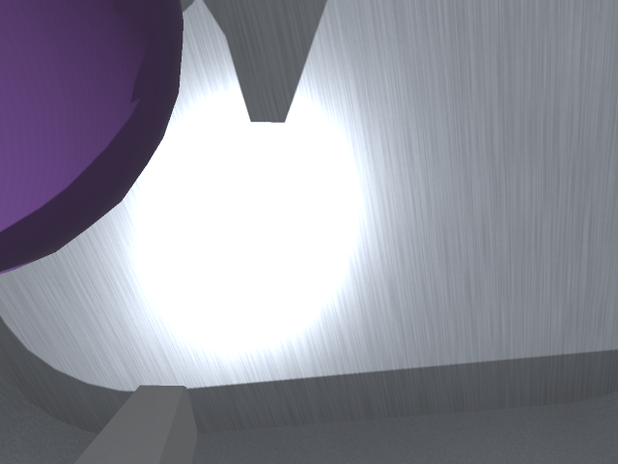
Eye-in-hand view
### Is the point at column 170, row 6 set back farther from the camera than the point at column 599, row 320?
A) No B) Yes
A

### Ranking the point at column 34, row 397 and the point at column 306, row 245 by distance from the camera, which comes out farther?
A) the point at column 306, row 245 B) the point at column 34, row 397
B

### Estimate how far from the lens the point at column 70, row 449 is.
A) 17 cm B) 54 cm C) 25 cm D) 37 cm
A

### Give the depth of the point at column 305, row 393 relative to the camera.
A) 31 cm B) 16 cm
B

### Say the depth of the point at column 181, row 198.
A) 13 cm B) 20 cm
A

